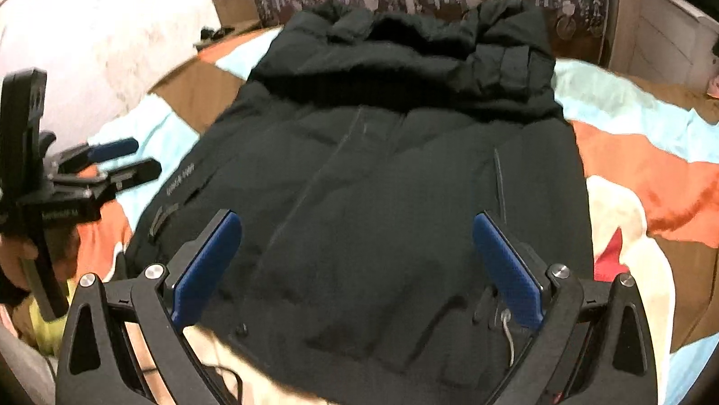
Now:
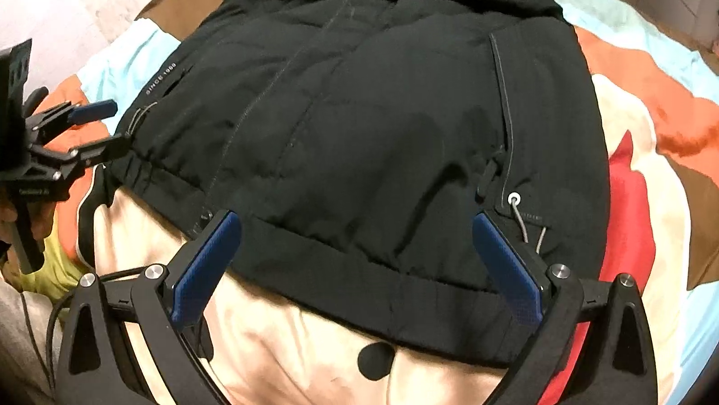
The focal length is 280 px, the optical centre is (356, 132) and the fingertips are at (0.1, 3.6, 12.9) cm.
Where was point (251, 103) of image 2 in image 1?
[276, 230]
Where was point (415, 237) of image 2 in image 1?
[423, 352]
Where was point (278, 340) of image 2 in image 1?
out of view
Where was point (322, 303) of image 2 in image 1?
[346, 399]
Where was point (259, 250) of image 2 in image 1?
[292, 361]
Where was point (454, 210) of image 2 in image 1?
[455, 331]
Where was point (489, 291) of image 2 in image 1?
[480, 389]
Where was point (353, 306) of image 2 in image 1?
[371, 402]
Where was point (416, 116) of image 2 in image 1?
[425, 262]
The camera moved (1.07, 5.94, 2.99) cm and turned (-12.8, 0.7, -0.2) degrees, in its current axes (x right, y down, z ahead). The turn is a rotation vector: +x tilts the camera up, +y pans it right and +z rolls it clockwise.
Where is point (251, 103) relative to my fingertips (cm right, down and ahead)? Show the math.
Match in image 1: (276, 230)
Lens distortion: too large to triangulate
Depth: about 22.3 cm
Right of the camera: about -8.8 cm
Down from the camera: about -2.4 cm
From the fingertips = (right, down, depth) - fingertips = (-8.8, -2.4, 22.3) - (0.1, 3.6, 12.9) = (-8.9, -6.0, 9.4) cm
Between the fingers? no
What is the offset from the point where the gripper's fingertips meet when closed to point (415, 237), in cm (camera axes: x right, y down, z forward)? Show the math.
Match in image 1: (423, 352)
Lens distortion: too large to triangulate
Depth: about 14.8 cm
Right of the camera: about 3.3 cm
Down from the camera: about 5.9 cm
From the fingertips = (right, down, depth) - fingertips = (3.3, 5.9, 14.8) - (0.1, 3.6, 12.9) = (3.2, 2.3, 1.9) cm
Between the fingers? no
